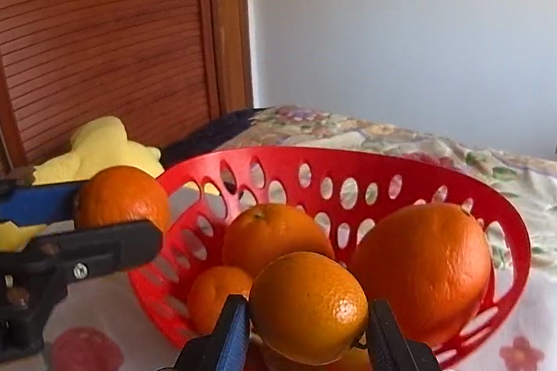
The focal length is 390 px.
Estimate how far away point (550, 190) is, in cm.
94.0
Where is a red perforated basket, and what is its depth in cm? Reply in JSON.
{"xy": [349, 190], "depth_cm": 34.5}
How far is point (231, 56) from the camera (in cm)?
205.6
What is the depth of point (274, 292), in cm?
11.2
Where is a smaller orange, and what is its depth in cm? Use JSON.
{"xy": [220, 281], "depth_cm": 21.6}
